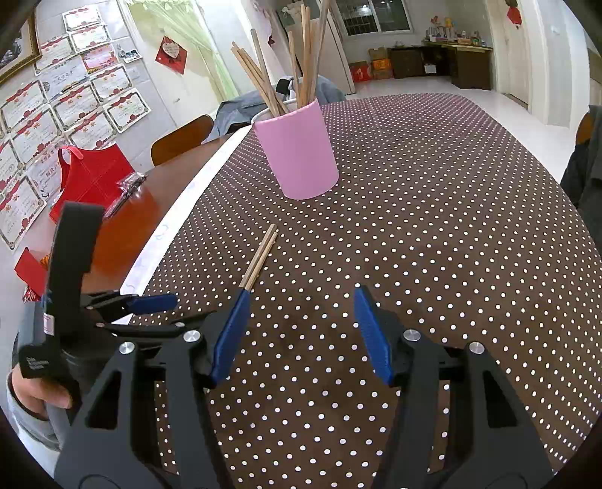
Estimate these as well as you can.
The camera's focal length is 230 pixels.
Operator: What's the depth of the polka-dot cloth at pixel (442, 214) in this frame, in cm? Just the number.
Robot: 20.1
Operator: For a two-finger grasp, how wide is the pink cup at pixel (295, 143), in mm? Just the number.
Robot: 75
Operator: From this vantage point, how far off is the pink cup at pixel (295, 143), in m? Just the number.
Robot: 0.232
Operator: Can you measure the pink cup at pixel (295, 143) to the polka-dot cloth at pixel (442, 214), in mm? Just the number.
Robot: 167
